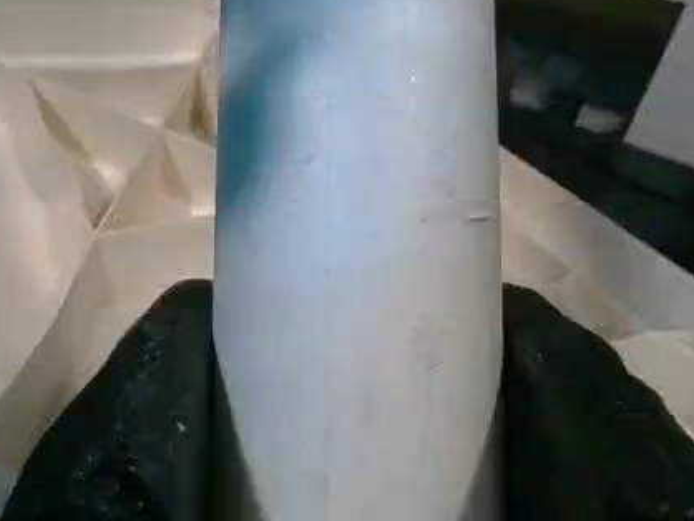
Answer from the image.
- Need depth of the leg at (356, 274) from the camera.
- ~7.8 cm
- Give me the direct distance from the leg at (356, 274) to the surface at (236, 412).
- ~2.3 cm
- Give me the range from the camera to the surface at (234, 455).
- ~8.0 cm
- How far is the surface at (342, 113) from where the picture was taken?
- ~8.1 cm
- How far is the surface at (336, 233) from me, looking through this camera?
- ~7.9 cm
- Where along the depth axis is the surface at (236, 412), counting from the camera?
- ~8.1 cm
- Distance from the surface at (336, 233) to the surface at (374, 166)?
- ~0.9 cm
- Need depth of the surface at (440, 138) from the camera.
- ~8.3 cm
